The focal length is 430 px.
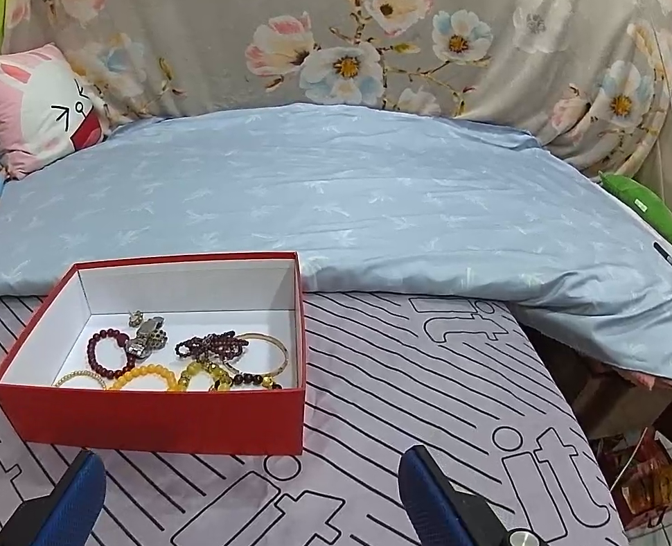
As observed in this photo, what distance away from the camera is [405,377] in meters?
0.354

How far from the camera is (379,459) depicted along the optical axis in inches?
11.02

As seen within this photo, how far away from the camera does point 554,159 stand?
1.048 meters

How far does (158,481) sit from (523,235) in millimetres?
550

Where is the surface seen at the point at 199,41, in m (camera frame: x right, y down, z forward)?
(-0.317, -0.620, 0.971)

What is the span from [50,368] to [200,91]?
3.142 feet

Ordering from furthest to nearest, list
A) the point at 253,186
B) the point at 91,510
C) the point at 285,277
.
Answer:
the point at 253,186
the point at 285,277
the point at 91,510

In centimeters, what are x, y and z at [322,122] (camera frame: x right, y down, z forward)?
(-2.2, -37.7, 103.7)

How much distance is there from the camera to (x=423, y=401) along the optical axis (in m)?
0.332

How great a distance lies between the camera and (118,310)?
0.406 meters

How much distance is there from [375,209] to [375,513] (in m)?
0.429

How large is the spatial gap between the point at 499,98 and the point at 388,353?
986 mm

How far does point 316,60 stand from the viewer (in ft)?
3.426

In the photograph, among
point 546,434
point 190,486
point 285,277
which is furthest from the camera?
point 285,277

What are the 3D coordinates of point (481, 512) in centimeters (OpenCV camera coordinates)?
(3.5, 5.1, 8.2)

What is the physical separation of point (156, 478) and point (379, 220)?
1.369 ft

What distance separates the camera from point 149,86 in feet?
3.369

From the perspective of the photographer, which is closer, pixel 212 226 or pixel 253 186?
pixel 212 226

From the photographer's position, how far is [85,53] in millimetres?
927

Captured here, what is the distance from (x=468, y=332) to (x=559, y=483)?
183 millimetres

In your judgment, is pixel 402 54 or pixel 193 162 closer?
pixel 193 162

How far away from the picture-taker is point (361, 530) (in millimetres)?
232

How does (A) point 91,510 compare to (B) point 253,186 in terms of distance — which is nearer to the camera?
(A) point 91,510
